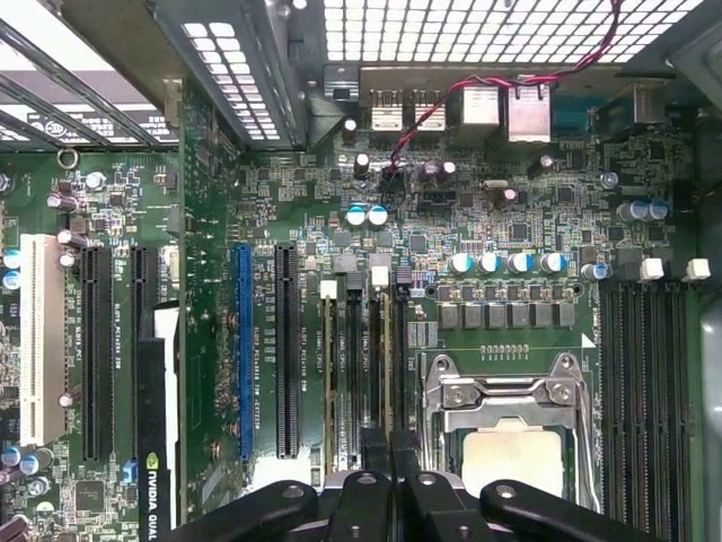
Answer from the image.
Straight-line distance, the ram at x=387, y=374 to the socket at x=514, y=453 in millimeters? Roughly is fine. 64
Looking at this photo, what's the depth of the surface at x=405, y=255 in millimeters? Roughly is fine. 199
For this photo, is the socket at x=514, y=453 or the surface at x=181, y=124 closer to the camera? surface at x=181, y=124
